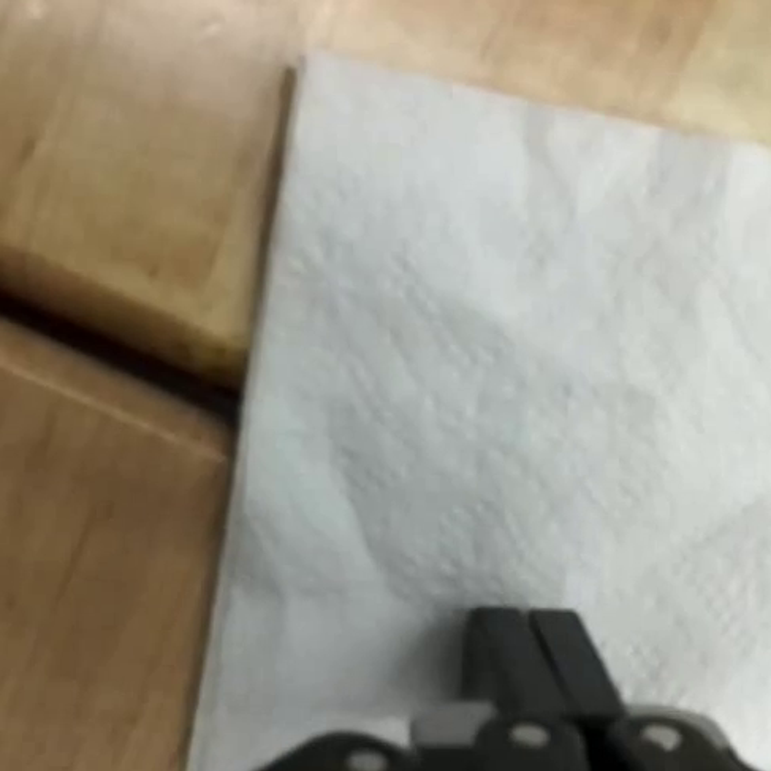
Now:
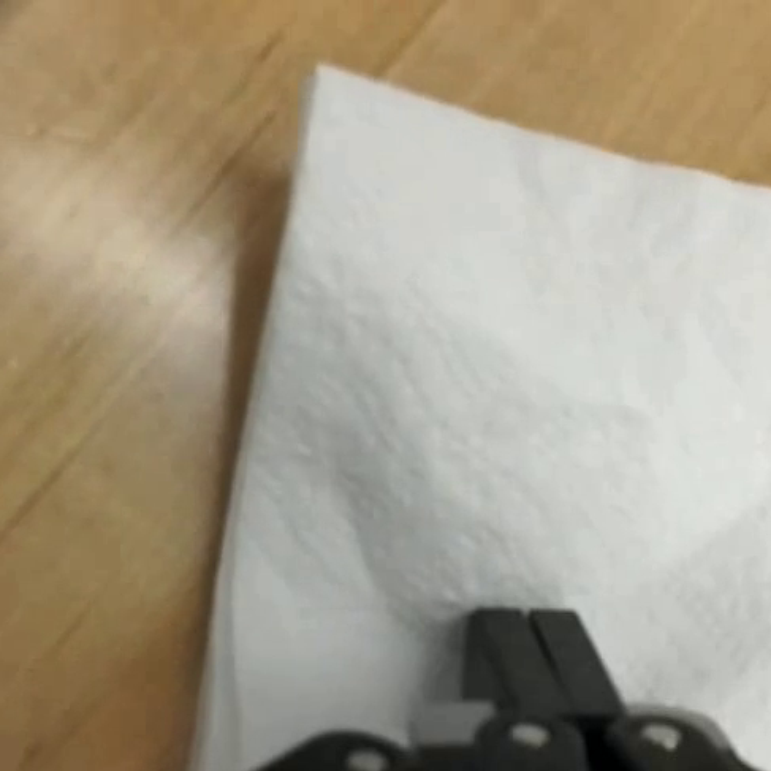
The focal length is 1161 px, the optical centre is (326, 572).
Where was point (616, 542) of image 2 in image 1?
moved
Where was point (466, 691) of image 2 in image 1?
moved
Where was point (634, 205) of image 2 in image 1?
moved
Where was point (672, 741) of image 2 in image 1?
on the gripper
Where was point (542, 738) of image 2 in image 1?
on the gripper
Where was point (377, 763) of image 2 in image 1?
on the gripper
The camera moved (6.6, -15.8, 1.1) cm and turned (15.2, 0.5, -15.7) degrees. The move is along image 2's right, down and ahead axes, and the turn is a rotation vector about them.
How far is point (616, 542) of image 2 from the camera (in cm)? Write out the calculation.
Same point in image 1: it moved, so can't triangulate
Depth: about 16.7 cm
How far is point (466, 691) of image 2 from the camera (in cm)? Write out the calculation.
Same point in image 1: it moved, so can't triangulate
Depth: about 16.3 cm
